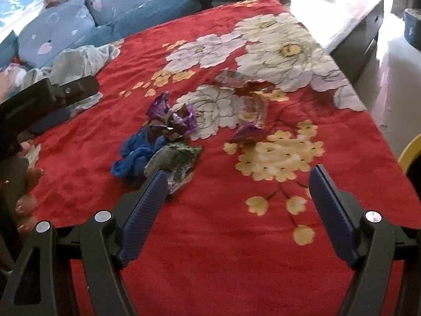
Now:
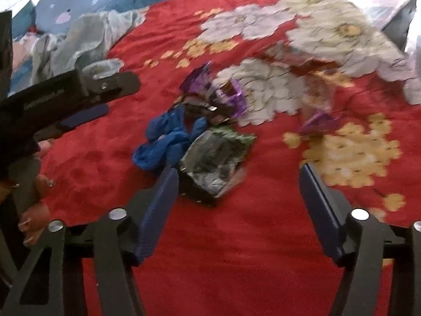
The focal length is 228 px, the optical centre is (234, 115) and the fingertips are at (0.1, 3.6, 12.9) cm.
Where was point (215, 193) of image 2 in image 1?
[169, 191]
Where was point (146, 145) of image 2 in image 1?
[121, 160]
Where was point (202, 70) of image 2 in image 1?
[162, 98]
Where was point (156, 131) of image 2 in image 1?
[127, 149]
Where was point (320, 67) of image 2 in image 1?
[258, 87]
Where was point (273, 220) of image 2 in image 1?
[213, 209]
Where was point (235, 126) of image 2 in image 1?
[188, 141]
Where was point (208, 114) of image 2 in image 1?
[167, 132]
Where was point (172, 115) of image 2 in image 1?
[139, 135]
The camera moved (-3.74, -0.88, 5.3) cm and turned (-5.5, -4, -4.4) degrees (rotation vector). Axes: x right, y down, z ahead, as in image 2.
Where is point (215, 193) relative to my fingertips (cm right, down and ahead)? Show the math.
In image 1: (169, 191)
Lens distortion: too large to triangulate
Depth ≈ 15.7 cm
Right of the camera ≈ -1.4 cm
Down from the camera ≈ 5.6 cm
Offset = (right, down, depth) - fingertips = (-1.4, 5.6, 15.7) - (0.1, 3.6, 12.9) = (-1.5, 2.0, 2.8) cm
Between the fingers? no
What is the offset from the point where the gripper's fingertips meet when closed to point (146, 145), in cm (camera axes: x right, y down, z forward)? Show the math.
In image 1: (121, 160)
Lens distortion: too large to triangulate
Depth ≈ 20.7 cm
Right of the camera ≈ -8.5 cm
Down from the camera ≈ 2.9 cm
Offset = (right, down, depth) - fingertips = (-8.5, 2.9, 20.7) - (0.1, 3.6, 12.9) = (-8.6, -0.7, 7.8) cm
Between the fingers? no
